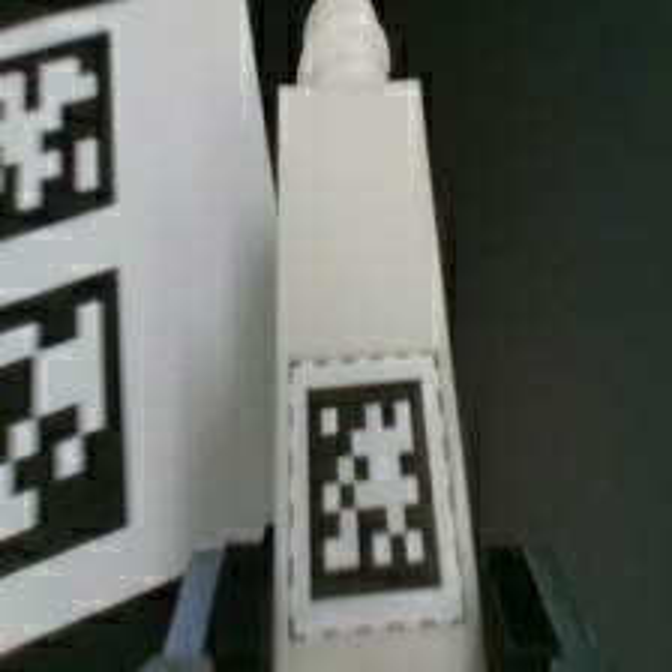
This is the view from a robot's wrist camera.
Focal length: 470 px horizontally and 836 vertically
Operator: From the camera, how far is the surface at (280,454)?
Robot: I'd estimate 79 mm.
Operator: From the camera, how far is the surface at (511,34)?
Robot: I'd estimate 186 mm.
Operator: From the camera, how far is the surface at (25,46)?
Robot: I'd estimate 175 mm.
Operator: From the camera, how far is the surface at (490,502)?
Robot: I'd estimate 132 mm.
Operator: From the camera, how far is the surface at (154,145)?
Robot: I'd estimate 163 mm.
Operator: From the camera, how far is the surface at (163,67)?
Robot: I'd estimate 174 mm.
